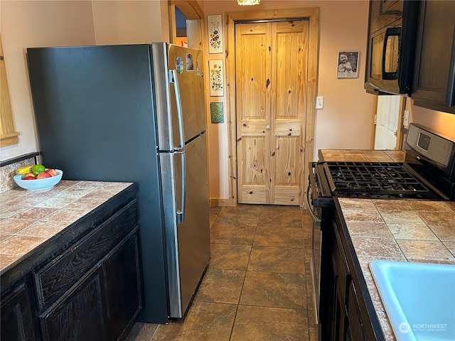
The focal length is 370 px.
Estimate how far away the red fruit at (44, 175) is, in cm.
193.9
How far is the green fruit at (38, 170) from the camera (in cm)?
193.9
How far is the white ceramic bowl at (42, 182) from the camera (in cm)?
189.7
